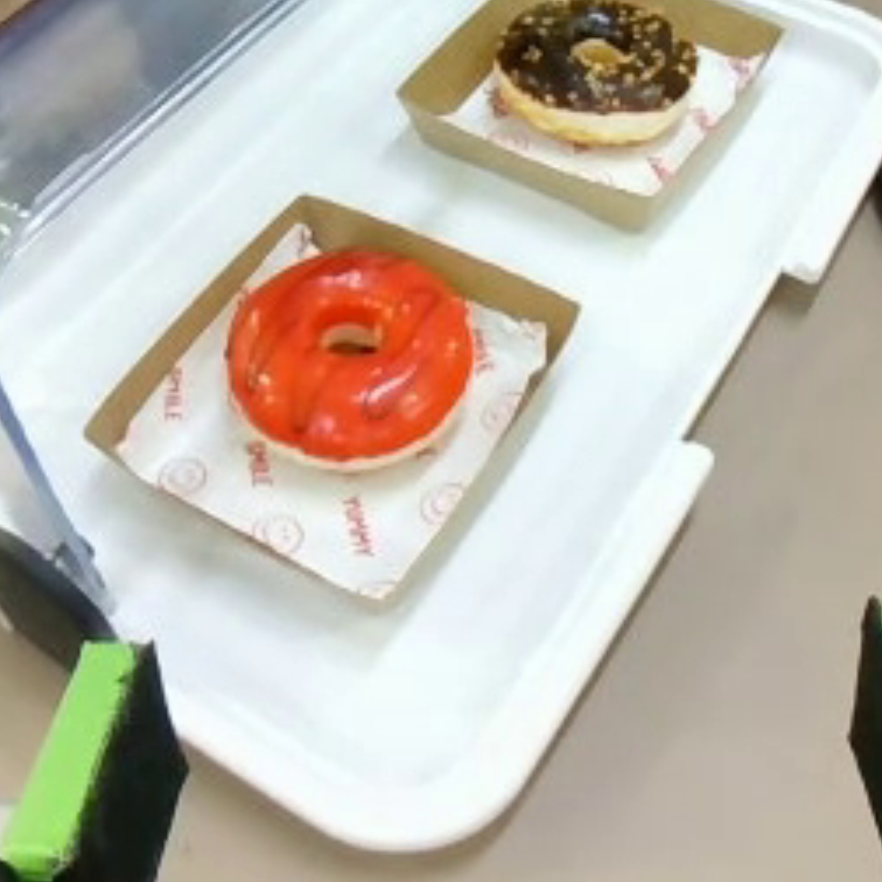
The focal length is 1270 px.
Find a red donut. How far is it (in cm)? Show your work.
Location: (351, 348)
Edge pixels: (229, 358), (470, 358)
Apparent span = 470 - 229 = 241 px
Actual span ~ 8.8 cm
Distance = focal length * actual span / apparent span = 1270 * 8.8 / 241 = 46.4 cm
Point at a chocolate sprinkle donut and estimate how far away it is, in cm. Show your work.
Location: (575, 50)
Edge pixels: (498, 47), (693, 64)
Apparent span = sqrt((693 - 498)**2 + (64 - 47)**2) = 196 px
Actual span ~ 9.2 cm
Distance = focal length * actual span / apparent span = 1270 * 9.2 / 196 = 59.6 cm
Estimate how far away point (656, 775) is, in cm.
38.7
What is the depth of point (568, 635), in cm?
39.1
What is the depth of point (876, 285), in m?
0.521
